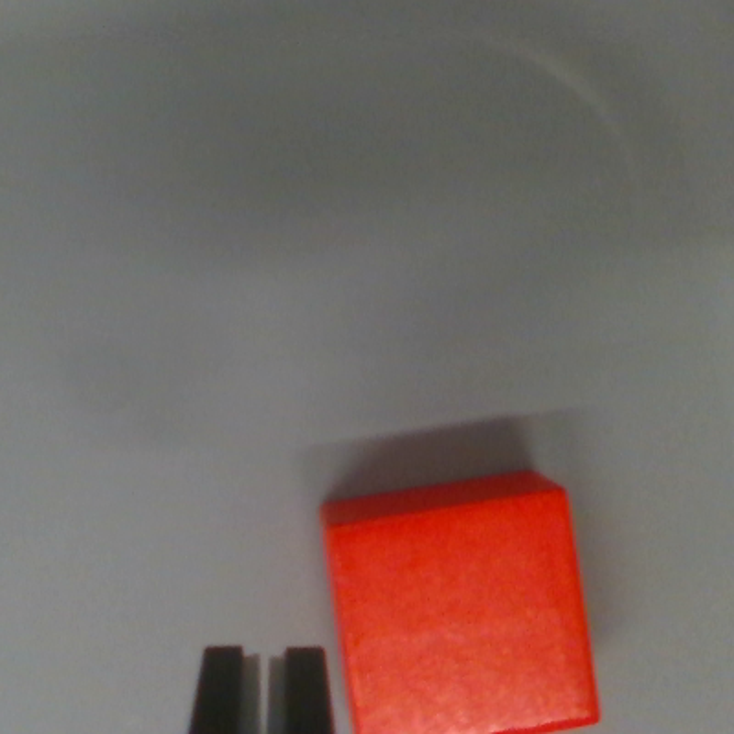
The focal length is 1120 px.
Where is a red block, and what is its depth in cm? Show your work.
Position in the image: (457, 606)
Endpoints: (339, 629), (582, 595)
Size in pixels = sqrt((582 - 339)^2 + (629 - 595)^2) = 245 px
True size: about 4.4 cm
Depth = focal length * true size / size in pixels = 1120 * 4.4 / 245 = 20.1 cm
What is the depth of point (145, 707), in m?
0.220
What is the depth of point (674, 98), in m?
0.219
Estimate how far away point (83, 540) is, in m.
0.219
